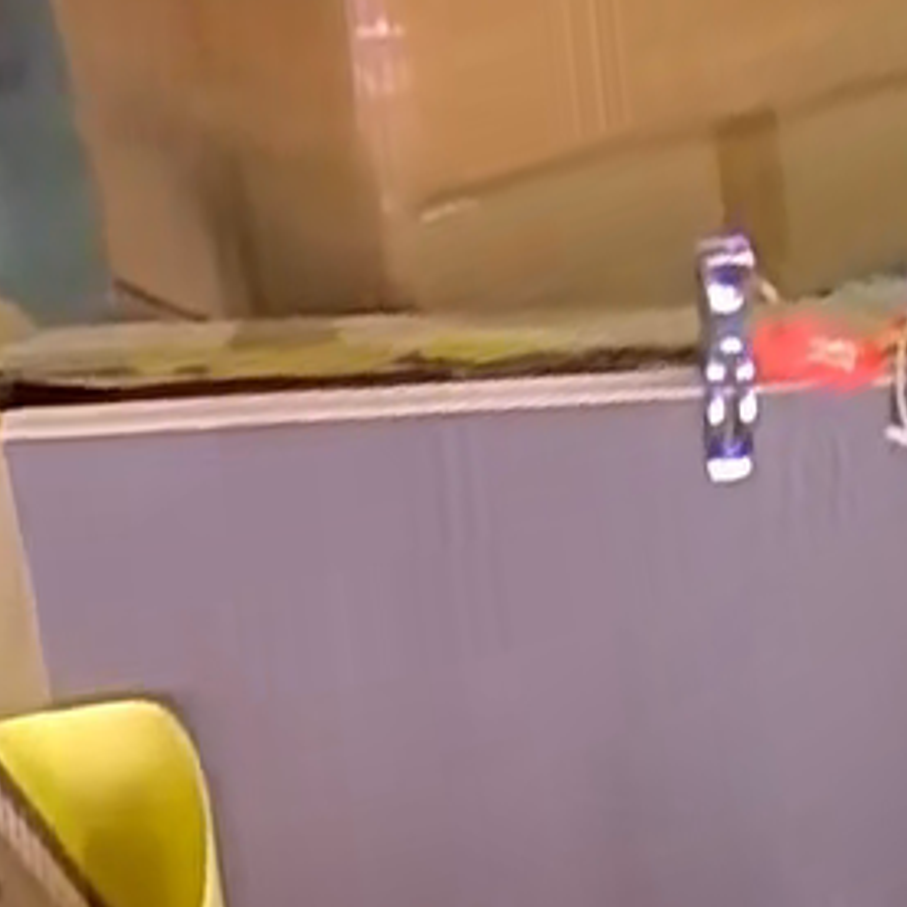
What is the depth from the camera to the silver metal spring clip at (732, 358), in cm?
52.4
